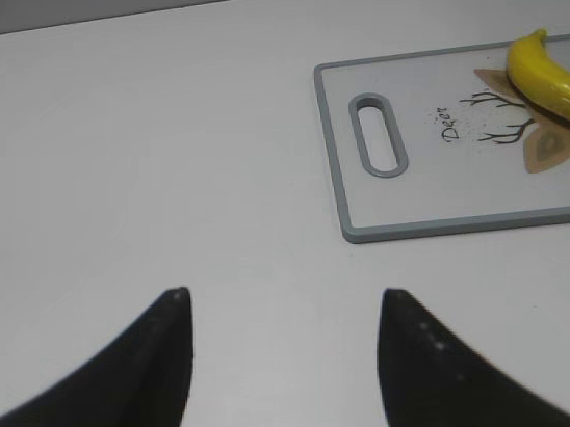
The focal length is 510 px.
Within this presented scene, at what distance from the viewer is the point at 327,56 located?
1.840 feet

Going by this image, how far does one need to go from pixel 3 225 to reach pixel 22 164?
7.5 cm

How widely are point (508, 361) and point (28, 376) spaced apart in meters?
0.329

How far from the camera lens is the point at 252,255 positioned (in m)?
0.412

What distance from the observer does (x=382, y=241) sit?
411mm

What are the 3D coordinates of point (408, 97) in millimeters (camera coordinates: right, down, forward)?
(121, -115, 503)

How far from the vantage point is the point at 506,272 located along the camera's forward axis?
38.5 cm

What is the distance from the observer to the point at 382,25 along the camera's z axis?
587 millimetres

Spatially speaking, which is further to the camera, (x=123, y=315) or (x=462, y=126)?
(x=462, y=126)

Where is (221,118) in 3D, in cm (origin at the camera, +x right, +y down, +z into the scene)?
(-6.5, -9.6, 51.4)

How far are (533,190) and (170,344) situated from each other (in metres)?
0.394

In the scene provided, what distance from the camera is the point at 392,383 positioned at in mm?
109

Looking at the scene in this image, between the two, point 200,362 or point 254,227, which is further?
point 254,227

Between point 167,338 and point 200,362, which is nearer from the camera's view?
point 167,338

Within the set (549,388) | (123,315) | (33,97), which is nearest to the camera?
(549,388)

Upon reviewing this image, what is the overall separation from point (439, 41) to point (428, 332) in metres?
0.530

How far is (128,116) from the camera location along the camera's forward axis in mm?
527

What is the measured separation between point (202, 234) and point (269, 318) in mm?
98

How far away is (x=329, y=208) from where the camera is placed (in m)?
0.434

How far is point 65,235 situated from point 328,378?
0.254 metres

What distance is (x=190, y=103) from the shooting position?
533 millimetres

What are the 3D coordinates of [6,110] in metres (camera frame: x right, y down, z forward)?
(-0.303, -0.112, 0.550)

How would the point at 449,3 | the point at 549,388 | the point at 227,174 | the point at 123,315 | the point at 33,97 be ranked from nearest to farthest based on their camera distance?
the point at 549,388 → the point at 123,315 → the point at 227,174 → the point at 33,97 → the point at 449,3
